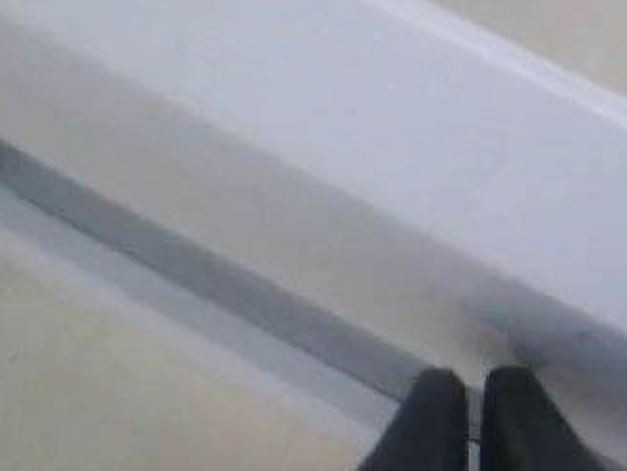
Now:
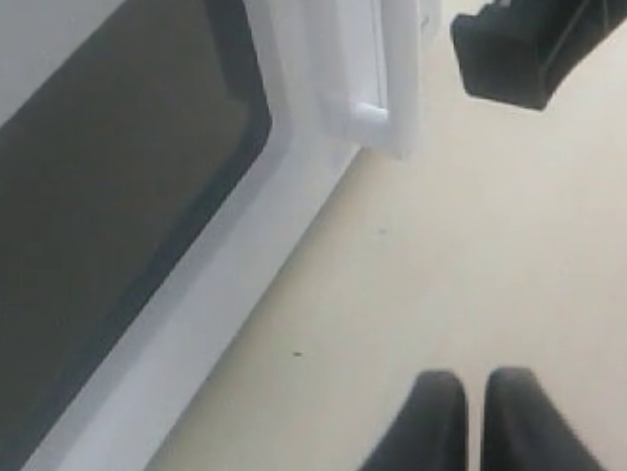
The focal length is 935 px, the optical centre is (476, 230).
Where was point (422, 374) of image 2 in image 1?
moved
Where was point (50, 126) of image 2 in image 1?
out of view
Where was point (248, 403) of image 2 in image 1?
out of view
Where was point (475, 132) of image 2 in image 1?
out of view
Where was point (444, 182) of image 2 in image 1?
out of view
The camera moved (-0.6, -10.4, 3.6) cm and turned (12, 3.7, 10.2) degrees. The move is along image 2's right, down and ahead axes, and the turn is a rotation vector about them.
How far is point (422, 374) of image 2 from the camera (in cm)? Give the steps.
Match in image 1: it moved, so can't triangulate
Depth ~ 11.8 cm
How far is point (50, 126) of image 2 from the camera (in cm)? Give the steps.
Match in image 1: out of view, so can't triangulate
Depth ~ 25.7 cm
